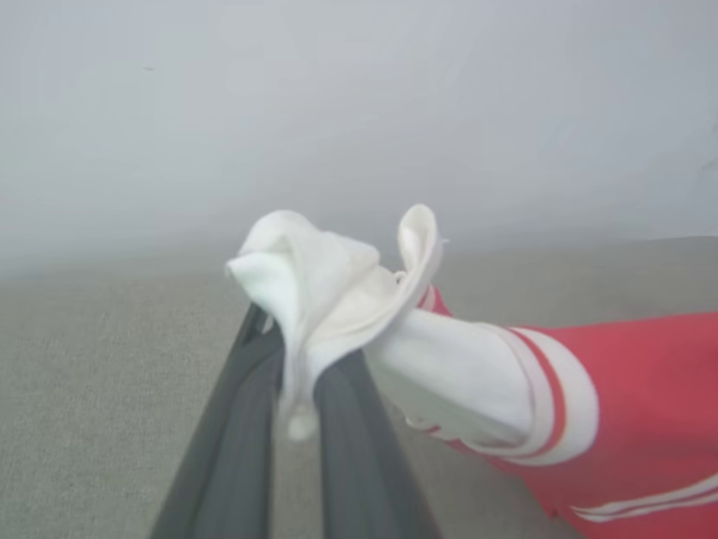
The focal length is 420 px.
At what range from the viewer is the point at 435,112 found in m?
0.534

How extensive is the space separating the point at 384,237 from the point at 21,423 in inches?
19.16

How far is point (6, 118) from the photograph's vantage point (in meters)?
0.414

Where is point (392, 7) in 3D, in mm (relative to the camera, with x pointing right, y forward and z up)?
(37, 442, 285)

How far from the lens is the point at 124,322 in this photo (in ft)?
1.200

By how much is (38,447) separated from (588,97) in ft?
2.322

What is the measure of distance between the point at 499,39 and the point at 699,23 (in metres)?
0.282

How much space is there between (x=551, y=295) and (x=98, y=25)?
53.7cm

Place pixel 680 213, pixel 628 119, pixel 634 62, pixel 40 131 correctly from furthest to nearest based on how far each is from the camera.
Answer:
pixel 680 213, pixel 628 119, pixel 634 62, pixel 40 131

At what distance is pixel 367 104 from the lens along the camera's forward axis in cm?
50.5

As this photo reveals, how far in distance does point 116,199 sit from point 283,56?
0.916ft

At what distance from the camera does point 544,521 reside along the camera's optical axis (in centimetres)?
27.9

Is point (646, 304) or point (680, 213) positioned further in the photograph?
point (680, 213)

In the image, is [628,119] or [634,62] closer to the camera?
[634,62]

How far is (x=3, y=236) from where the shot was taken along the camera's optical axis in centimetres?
50.1

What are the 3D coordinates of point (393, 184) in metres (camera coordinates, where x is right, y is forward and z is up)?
(0.047, 0.589, 0.120)

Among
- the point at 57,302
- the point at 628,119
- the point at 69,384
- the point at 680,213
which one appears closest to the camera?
the point at 69,384

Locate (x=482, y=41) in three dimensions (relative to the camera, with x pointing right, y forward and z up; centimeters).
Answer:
(14.5, 49.1, 26.9)

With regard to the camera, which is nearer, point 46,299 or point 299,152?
point 46,299

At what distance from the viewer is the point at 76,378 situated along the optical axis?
12.40 inches

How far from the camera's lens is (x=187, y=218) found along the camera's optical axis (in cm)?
54.6

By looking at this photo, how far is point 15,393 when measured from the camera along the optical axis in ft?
0.979

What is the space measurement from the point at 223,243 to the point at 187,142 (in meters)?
0.157
